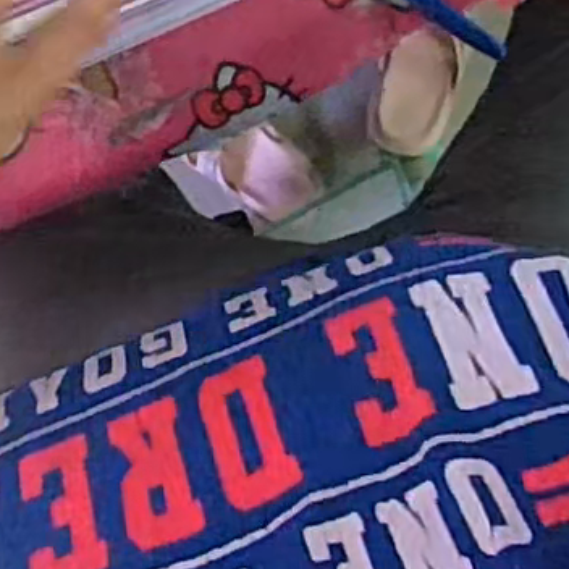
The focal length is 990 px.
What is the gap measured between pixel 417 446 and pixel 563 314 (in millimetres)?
62

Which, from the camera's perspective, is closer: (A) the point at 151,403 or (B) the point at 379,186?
(A) the point at 151,403

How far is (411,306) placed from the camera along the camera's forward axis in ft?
1.006

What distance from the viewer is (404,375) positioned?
289 millimetres

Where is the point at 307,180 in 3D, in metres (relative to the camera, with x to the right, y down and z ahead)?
(0.030, -0.136, 1.274)

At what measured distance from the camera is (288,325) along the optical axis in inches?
12.63

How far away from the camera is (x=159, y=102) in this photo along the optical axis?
21.89 inches

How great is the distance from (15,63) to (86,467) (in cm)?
12.3

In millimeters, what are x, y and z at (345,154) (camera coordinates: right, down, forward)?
(77, -166, 1251)

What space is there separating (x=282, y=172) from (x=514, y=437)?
99.6 cm

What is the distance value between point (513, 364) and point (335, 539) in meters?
0.071

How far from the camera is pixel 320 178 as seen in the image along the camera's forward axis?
1.270 m

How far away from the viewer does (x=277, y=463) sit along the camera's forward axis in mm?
286

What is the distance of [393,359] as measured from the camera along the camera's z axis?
0.967 feet

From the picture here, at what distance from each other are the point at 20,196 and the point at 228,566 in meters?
0.361

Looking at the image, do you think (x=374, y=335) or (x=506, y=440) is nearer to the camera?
(x=506, y=440)

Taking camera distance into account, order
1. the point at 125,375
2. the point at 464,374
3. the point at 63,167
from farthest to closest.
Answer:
the point at 63,167 > the point at 125,375 > the point at 464,374

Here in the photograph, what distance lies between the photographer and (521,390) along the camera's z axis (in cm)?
28.0

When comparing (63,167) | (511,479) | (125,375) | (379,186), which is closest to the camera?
(511,479)

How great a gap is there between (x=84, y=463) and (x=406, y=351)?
0.103 metres

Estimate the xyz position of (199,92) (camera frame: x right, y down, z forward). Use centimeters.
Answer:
(-4.8, -11.0, 55.7)

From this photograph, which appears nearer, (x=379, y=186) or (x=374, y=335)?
(x=374, y=335)

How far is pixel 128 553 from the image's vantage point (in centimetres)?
27.6
